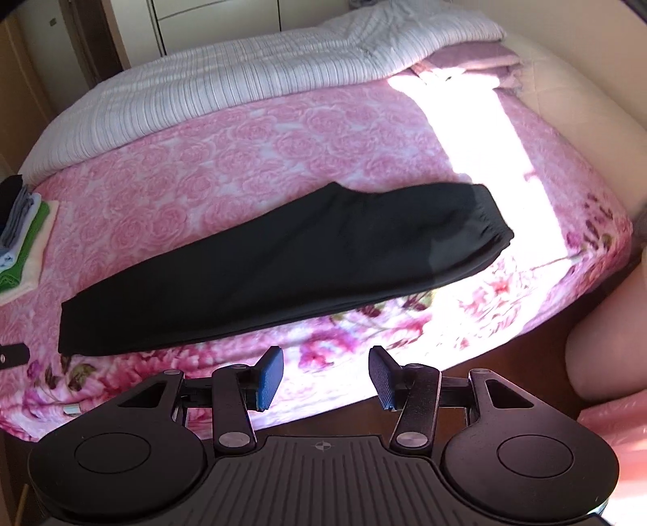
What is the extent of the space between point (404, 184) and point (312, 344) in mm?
418

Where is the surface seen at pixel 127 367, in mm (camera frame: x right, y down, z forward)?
(-322, 143, 398)

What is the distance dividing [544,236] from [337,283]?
0.510 metres

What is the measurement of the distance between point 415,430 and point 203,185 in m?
0.695

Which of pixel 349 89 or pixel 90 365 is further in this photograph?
pixel 349 89

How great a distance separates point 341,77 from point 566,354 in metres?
1.358

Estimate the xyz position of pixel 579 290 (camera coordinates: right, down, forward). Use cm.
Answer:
(75.8, 3.5, 66.5)

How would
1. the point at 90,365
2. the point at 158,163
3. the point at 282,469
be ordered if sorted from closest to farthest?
the point at 282,469 < the point at 90,365 < the point at 158,163

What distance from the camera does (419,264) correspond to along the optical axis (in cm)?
50.4

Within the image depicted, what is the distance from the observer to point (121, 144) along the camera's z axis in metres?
0.779

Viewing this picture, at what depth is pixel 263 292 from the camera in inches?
18.58

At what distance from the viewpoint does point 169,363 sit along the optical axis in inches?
16.08

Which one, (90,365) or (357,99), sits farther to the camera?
(357,99)

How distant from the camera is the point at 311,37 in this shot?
3.066 feet

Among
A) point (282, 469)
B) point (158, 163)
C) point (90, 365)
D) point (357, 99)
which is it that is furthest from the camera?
point (357, 99)

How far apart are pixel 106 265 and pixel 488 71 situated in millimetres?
1418

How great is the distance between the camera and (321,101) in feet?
2.706

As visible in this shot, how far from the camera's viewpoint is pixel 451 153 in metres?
0.708

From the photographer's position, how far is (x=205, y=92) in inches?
30.02

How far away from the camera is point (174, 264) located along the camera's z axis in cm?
49.3

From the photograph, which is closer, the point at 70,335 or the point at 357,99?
the point at 70,335

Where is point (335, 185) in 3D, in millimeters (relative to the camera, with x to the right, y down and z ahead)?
(20, -193, 603)

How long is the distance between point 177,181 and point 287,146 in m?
0.288
